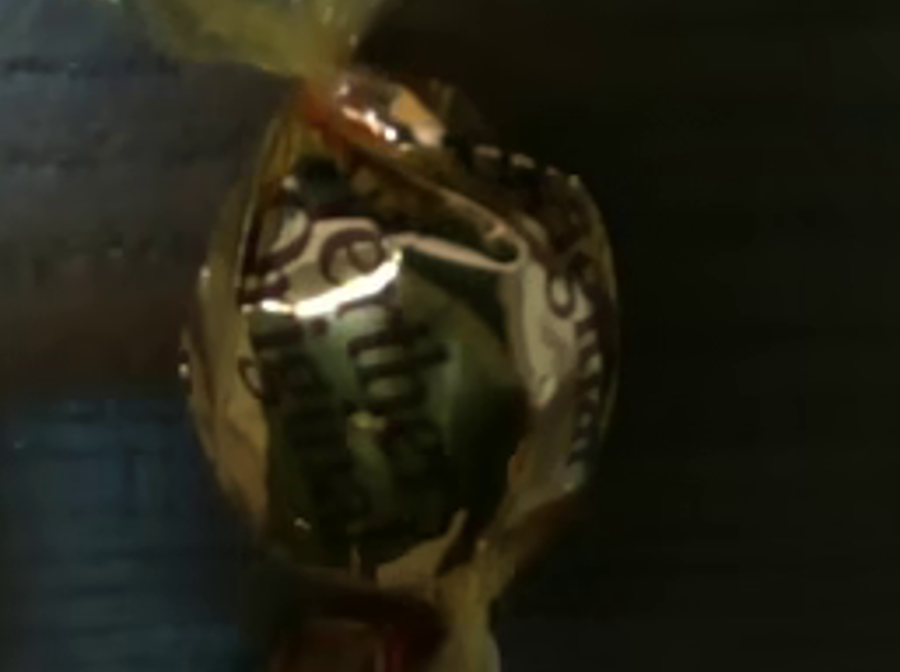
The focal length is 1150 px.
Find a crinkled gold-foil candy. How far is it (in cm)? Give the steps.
Position in the image: (400, 341)
Edge pixels: (340, 583), (468, 113)
Apparent span = √((468 - 340)² + (583 - 113)²) = 487 px
True span ≈ 2.5 cm
Depth = focal length × true span / apparent span = 1150 × 2.5 / 487 = 5.9 cm
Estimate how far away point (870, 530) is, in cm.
7.9
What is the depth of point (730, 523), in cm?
7.8
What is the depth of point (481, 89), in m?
0.062
